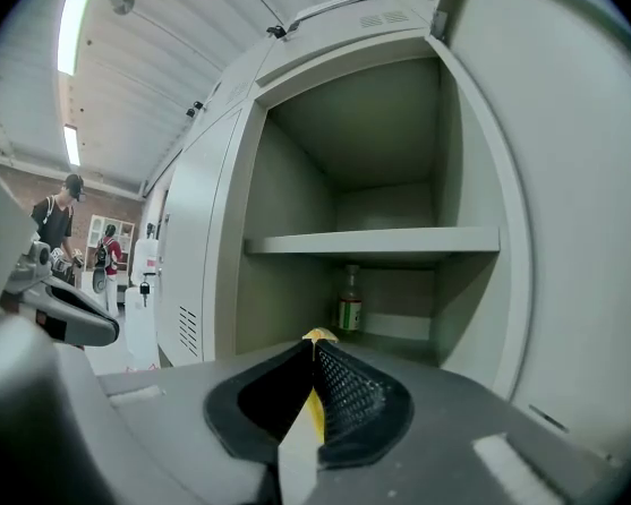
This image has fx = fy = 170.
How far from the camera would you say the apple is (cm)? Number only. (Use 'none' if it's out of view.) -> none
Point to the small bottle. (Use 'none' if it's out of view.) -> [348, 302]
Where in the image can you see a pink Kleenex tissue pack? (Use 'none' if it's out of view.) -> none
